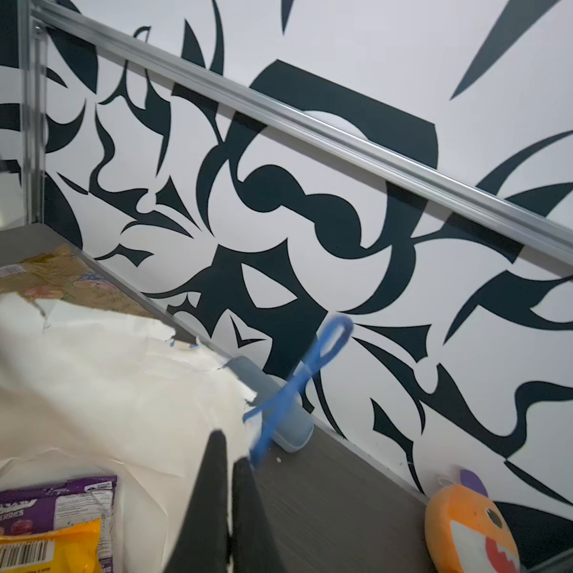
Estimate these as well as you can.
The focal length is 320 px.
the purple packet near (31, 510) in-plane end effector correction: left: 19.1 centimetres, down: 20.6 centimetres
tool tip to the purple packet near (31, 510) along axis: 11.1 centimetres
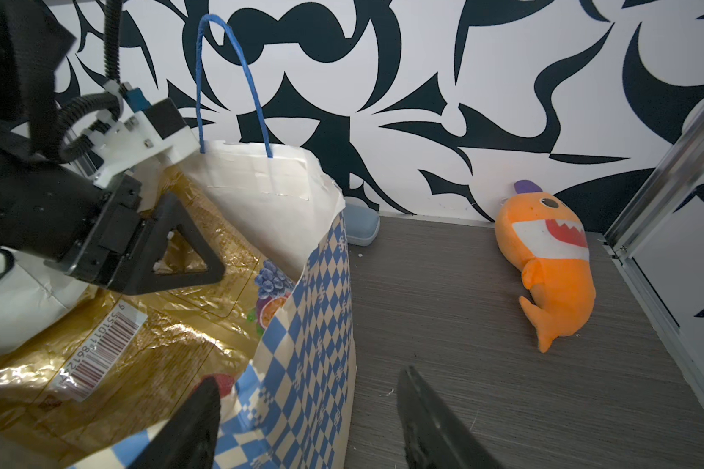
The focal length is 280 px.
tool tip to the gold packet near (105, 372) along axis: 10.0 centimetres
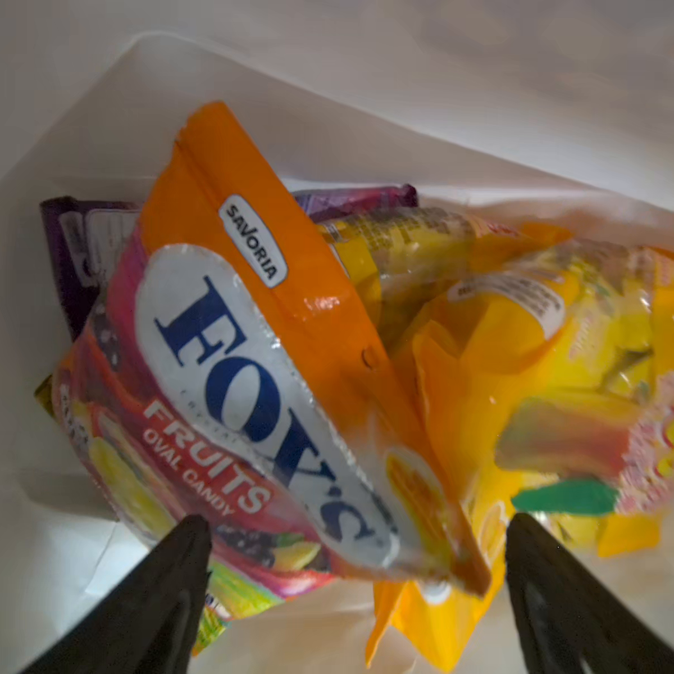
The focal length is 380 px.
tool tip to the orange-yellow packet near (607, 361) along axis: 5.5 centimetres
